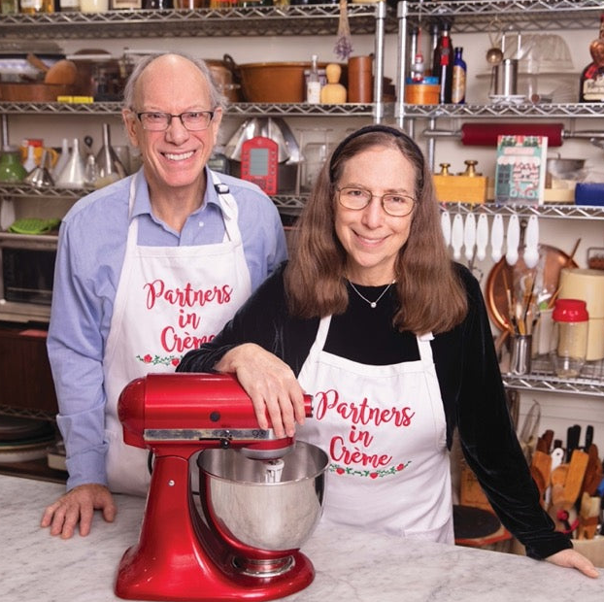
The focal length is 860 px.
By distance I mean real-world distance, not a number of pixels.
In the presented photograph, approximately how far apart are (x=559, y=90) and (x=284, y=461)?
1903 millimetres

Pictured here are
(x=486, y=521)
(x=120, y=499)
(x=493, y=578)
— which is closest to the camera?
(x=493, y=578)

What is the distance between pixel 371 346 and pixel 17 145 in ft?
7.79

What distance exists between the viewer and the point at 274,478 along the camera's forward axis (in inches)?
48.4

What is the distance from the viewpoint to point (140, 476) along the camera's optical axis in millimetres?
1807

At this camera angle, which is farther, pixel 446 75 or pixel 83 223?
pixel 446 75

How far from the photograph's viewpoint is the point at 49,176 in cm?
312

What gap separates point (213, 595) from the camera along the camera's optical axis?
3.80 feet

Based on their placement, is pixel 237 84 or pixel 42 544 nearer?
pixel 42 544

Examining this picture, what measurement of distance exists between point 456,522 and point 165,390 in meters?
1.69

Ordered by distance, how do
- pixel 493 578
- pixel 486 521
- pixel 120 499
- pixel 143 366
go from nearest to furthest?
pixel 493 578 < pixel 120 499 < pixel 143 366 < pixel 486 521

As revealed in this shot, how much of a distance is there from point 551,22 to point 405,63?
0.51 m

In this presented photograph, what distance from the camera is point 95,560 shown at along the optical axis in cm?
127

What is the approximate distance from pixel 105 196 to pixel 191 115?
10.2 inches

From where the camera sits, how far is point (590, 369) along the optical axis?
2.75 metres

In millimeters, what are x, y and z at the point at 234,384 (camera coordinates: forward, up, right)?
(1191, -116, -93)

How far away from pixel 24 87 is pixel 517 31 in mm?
1698

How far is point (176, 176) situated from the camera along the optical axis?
1710 mm

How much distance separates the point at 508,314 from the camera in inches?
115

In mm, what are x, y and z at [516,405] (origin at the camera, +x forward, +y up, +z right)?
(2890, -349, 715)

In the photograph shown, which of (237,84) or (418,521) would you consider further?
(237,84)

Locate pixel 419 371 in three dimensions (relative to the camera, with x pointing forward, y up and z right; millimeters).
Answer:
(1557, -127, 212)

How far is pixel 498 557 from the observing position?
4.30 feet
